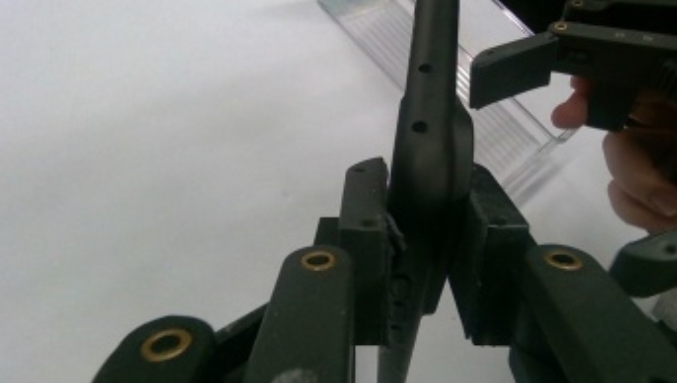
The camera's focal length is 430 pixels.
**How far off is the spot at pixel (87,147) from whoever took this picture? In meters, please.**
0.268 m

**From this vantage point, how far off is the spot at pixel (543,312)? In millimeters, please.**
62 mm

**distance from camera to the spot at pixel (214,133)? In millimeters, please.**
300 mm

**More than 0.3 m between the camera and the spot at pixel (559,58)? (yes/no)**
no

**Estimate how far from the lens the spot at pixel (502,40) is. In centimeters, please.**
47.6 cm

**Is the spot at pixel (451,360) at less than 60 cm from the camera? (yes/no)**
yes

